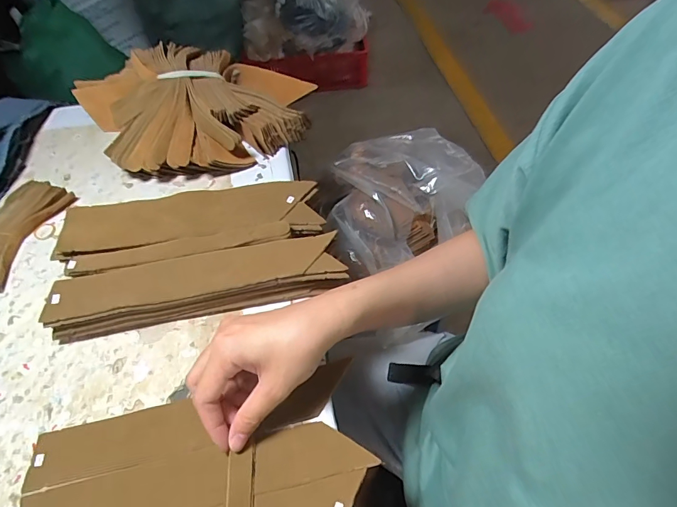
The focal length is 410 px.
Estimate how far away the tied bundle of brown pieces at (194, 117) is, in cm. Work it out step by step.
Endpoints: (77, 100), (317, 86)
Physical size: about 29.0 cm
Size in the image = sqrt((317 - 77)^2 + (100 - 86)^2) = 240 px
Depth = focal length * physical size / size in the image = 410 * 29.0 / 240 = 49.5 cm
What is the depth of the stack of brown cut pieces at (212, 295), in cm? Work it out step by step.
Endpoints: (39, 316), (337, 259)
Physical size: about 26.9 cm
Size in the image = sqrt((337 - 39)^2 + (316 - 259)^2) = 303 px
Depth = focal length * physical size / size in the image = 410 * 26.9 / 303 = 36.4 cm
